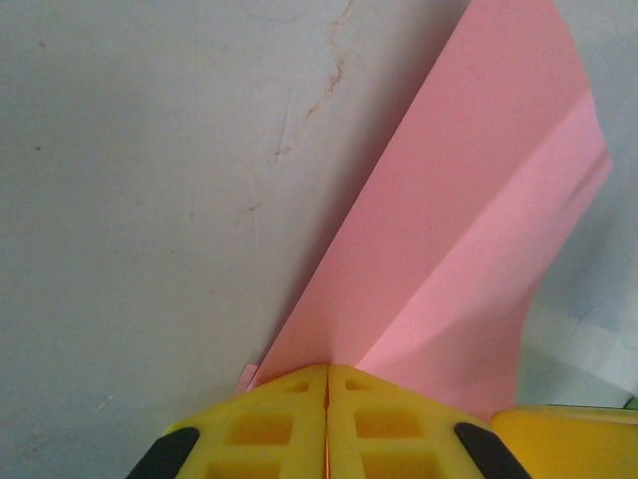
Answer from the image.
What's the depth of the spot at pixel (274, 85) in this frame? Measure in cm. Roughly 7.0 cm.
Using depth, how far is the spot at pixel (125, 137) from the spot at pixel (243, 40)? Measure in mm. About 25 mm apart.
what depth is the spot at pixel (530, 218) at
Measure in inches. It's about 4.9 in away.
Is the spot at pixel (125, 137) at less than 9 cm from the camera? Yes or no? Yes.
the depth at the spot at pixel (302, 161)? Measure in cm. Roughly 7.7 cm from the viewpoint.
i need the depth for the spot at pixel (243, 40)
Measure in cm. Looks like 6.5 cm.
